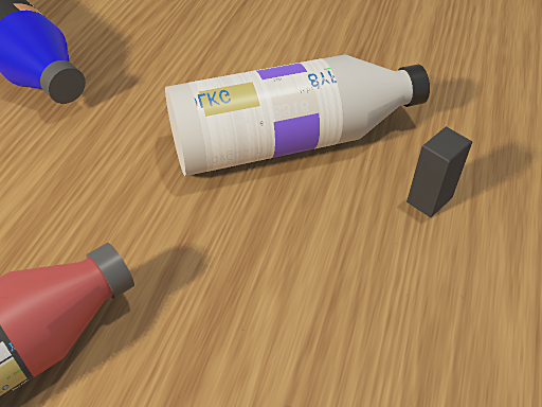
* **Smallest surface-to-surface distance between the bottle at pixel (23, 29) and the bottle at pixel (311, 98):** 7 cm
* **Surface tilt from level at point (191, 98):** 9 deg
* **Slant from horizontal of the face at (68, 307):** 55 deg
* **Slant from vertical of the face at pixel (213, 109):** 59 deg
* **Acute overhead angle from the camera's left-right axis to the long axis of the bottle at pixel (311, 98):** 17 deg
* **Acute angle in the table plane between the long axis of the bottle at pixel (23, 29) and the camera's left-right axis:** 48 deg
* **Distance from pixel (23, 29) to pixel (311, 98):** 23 cm
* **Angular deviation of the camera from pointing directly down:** 41 deg
